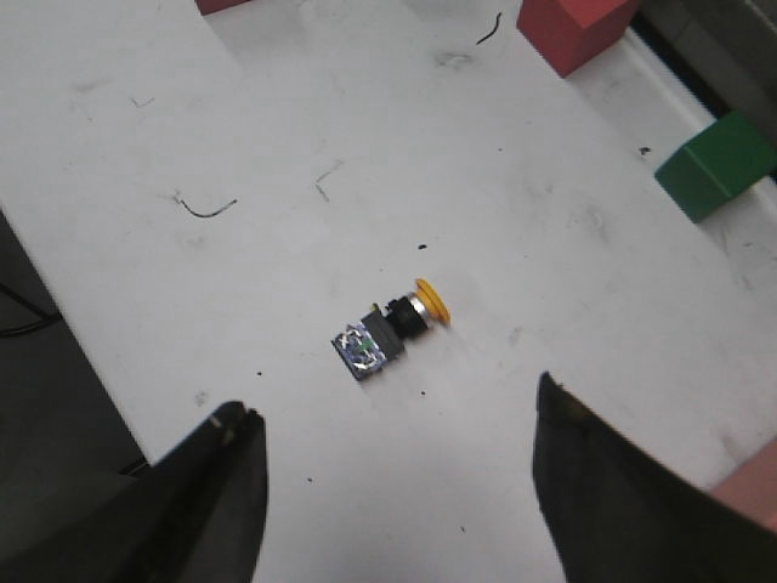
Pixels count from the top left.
> What vertical offset, in the gripper frame, lies between the pink block located at (567, 30) and the gripper's approach axis? Roughly is fine.
The end-effector-frame vertical offset from the gripper line to the pink block located at (567, 30) comes out to 8 cm up.
> How far am I from the green cube located at (730, 157), measured at the fingertips? Roughly is fine.
The distance from the fingertips to the green cube located at (730, 157) is 37 cm.
> How much left-right adjustment before the fingers are lined up with the pink block located at (567, 30)? Roughly is fine.
Compared with the fingertips, the pink block located at (567, 30) sits off to the side by 12 cm to the right.
> What's the approach-axis offset to the pink block located at (567, 30) from the fingertips? Roughly is fine.
In the pointing direction, the distance still to close between the jaws and the pink block located at (567, 30) is 36 cm.
